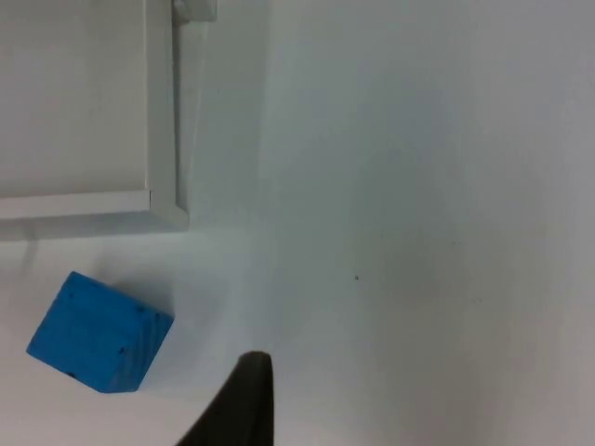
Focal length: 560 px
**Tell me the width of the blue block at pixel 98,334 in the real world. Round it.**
7 centimetres

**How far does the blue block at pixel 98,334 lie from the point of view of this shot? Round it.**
30 centimetres

